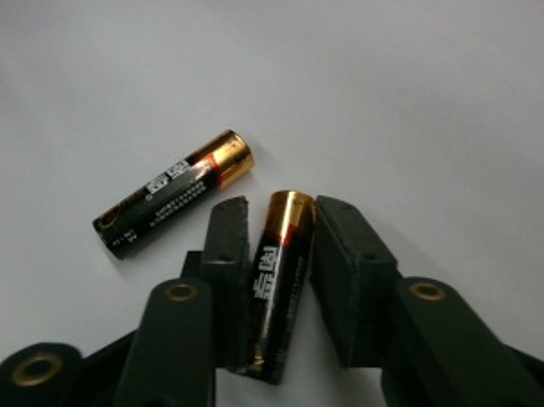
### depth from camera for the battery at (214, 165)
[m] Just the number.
0.116

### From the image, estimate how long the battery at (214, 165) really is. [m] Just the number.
0.050

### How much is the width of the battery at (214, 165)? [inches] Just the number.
0.5

